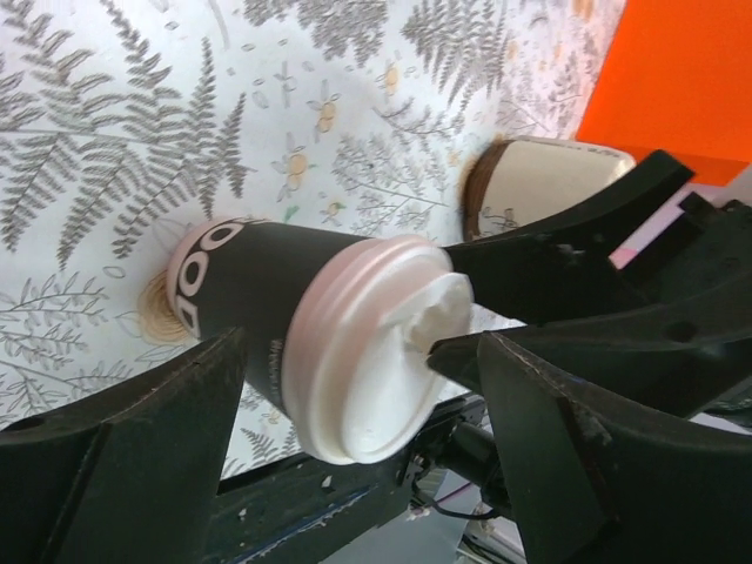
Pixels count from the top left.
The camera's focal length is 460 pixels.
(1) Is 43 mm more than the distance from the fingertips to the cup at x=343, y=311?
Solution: Yes
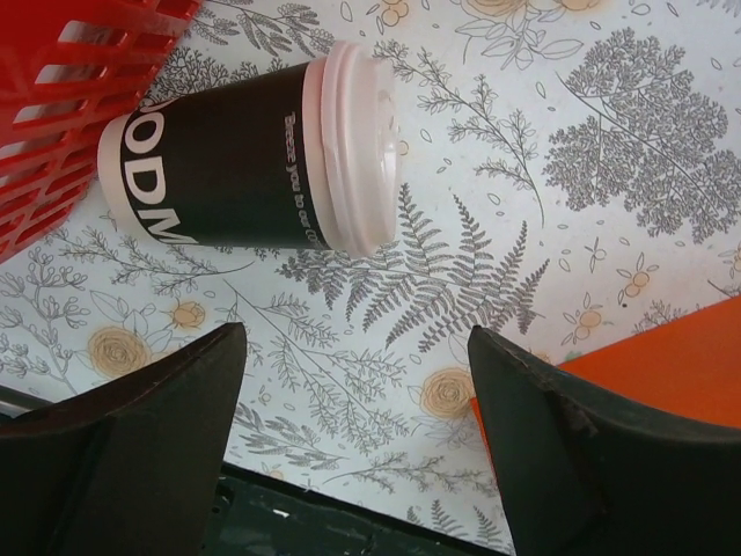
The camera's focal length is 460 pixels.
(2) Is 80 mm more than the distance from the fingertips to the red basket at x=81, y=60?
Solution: No
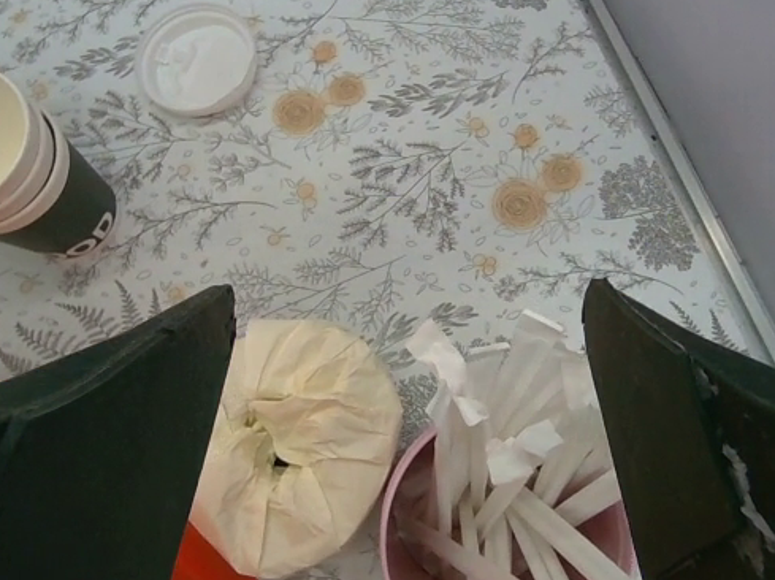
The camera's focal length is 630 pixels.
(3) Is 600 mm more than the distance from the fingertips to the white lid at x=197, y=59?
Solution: Yes
